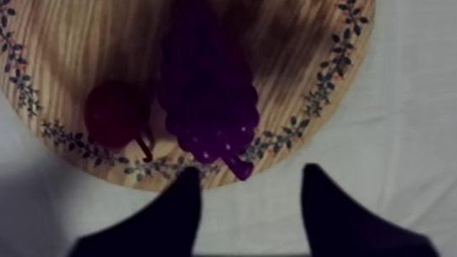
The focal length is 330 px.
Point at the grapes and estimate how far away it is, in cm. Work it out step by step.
Location: (207, 96)
Edge pixels: (160, 79), (257, 92)
Size in pixels = √((257 − 160)² + (92 − 79)²) = 98 px
Real size ≈ 6.2 cm
Depth = focal length × real size / size in pixels = 330 × 6.2 / 98 = 20.9 cm
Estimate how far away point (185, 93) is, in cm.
19.1
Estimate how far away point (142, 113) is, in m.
0.204
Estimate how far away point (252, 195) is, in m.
0.283
